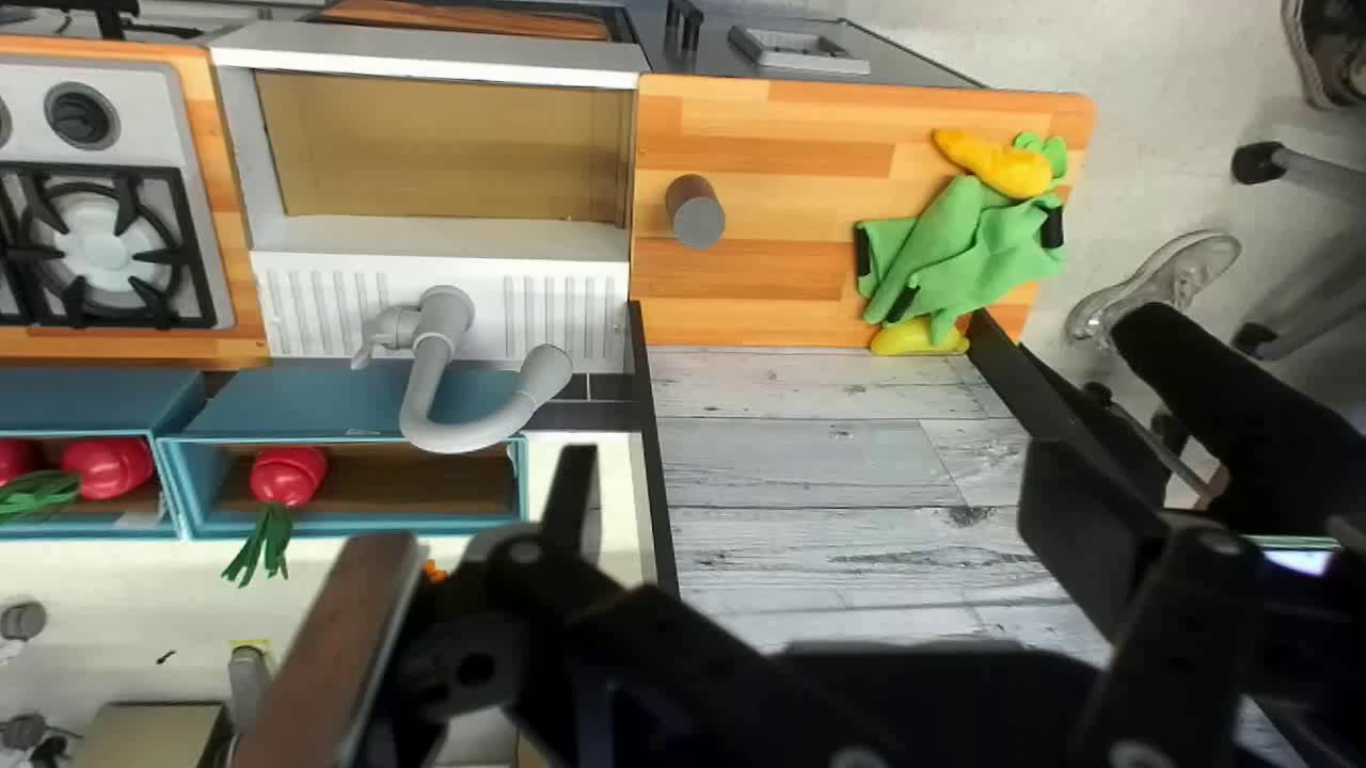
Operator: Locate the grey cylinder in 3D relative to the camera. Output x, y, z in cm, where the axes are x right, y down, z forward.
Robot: (1.3, -13.0, 61.9)
